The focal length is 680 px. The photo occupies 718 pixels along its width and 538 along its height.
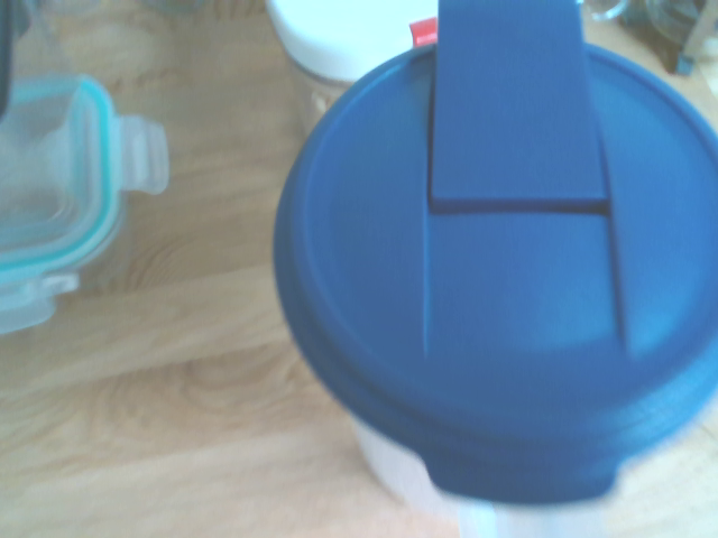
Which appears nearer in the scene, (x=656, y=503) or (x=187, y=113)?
(x=656, y=503)

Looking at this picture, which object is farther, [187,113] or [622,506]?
[187,113]

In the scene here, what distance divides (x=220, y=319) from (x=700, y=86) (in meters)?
0.32

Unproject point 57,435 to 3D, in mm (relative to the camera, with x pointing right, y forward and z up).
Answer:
(-158, 359, -90)

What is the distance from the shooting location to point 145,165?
1.226ft

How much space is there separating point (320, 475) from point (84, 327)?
157 millimetres

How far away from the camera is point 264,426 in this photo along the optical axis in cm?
35.4

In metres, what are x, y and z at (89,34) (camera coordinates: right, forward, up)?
(-0.186, 0.470, 0.157)

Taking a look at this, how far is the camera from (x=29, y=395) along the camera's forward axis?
1.212 ft

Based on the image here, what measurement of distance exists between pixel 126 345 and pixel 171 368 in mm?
30

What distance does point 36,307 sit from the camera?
35.5cm

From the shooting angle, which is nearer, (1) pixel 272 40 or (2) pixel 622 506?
(2) pixel 622 506

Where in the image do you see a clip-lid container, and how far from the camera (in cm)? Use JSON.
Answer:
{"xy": [45, 214], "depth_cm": 34.7}

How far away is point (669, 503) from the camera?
32.0 centimetres

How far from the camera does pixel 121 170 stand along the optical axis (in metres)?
0.36

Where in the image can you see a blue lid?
(505,281)

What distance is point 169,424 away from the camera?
357mm

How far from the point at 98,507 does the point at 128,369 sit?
0.232 feet

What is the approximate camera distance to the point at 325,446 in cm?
34.9
